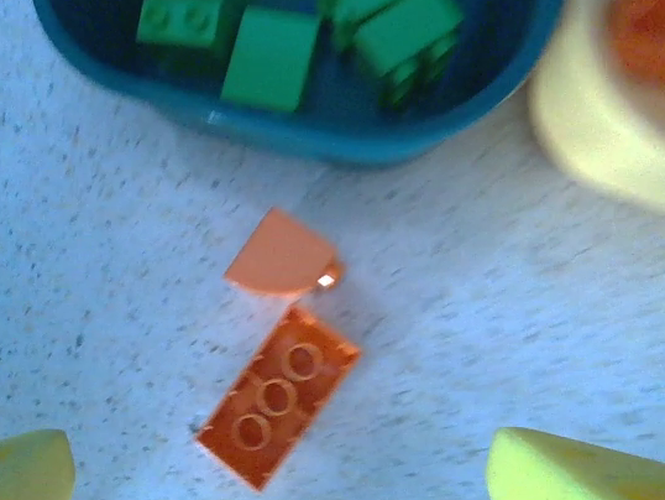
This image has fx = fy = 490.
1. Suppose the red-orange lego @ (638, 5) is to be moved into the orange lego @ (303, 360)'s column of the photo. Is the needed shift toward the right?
no
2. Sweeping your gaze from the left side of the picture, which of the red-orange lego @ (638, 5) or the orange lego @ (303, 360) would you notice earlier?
the orange lego
